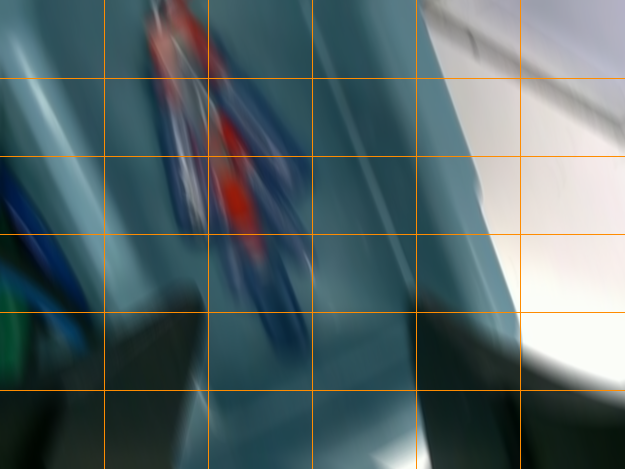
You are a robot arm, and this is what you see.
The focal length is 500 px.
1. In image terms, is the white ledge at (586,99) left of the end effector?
No
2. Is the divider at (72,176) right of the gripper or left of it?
Left
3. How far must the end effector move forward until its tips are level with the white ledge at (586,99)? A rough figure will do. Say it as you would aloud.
Twenty centimetres
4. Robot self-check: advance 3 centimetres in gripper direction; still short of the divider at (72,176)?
Yes
